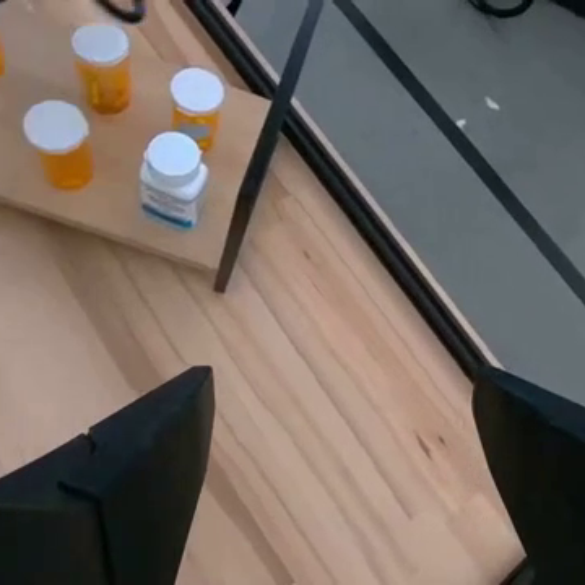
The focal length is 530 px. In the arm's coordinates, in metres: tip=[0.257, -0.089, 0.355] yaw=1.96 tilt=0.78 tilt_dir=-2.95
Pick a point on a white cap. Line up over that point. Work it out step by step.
White cap: pixel (52, 122)
Where the gripper would land: (226, 484)
Gap right in the image: about -0.156 m
Gap up in the image: about 0.251 m
Image right, in the arm's axes = (cos(yaw), sin(yaw)) = (cos(1.96), sin(1.96)) = (-0.379, 0.925)
Image up, in the arm's axes = (-sin(yaw), cos(yaw)) = (-0.925, -0.379)
Move = gap right * image right + gap up * image up = -0.156 * (-0.379, 0.925) + 0.251 * (-0.925, -0.379) = (-0.173, -0.239) m
Goal = tip + move = (0.257, -0.089) + (-0.173, -0.239) = (0.084, -0.328) m
Distance to move = sqrt((-0.173)^2 + (-0.239)^2) = 0.295 m
Lined up to begin with (within 0.02 m)? 0.295 >= 0.02, so no
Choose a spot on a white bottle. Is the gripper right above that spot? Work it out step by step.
White bottle: pixel (176, 173)
Where the gripper would land: (226, 484)
Gap right in the image: about -0.059 m
Gap up in the image: about 0.210 m
Image right, in the arm's axes = (cos(yaw), sin(yaw)) = (cos(1.96), sin(1.96)) = (-0.379, 0.925)
Image up, in the arm's axes = (-sin(yaw), cos(yaw)) = (-0.925, -0.379)
Move = gap right * image right + gap up * image up = -0.059 * (-0.379, 0.925) + 0.210 * (-0.925, -0.379) = (-0.172, -0.134) m
Goal = tip + move = (0.257, -0.089) + (-0.172, -0.134) = (0.085, -0.223) m
Distance to move = sqrt((-0.172)^2 + (-0.134)^2) = 0.218 m
Lined up (within 0.02 m)? 0.218 >= 0.02, so no
